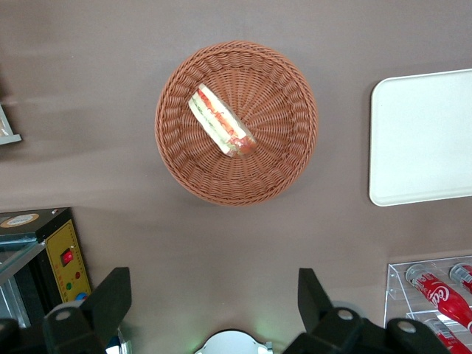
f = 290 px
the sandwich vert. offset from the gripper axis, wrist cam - up by 9.6 centimeters
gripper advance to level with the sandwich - 31.7 centimeters
